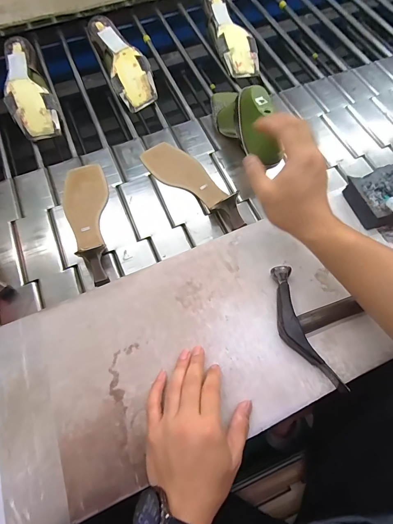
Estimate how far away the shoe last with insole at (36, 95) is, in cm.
62.2
